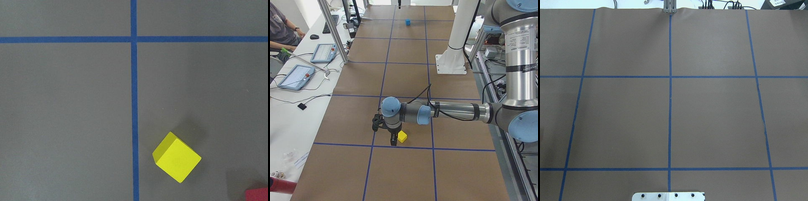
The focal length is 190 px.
Q1. Is the distance from the camera to the yellow block seen at (176, 157) smaller than the distance from the camera to point (210, 90)? (yes/no)
A1. yes

Q2. I'd like to know the distance between point (155, 112) and the red block seen at (257, 194).
A2. 229 millimeters

Q3. Please tell me the depth of point (67, 78) as seen from the camera.
A3. 327 millimeters

Q4. Find the distance between point (263, 44) and the yellow block seen at (176, 157).
A4. 244 millimeters

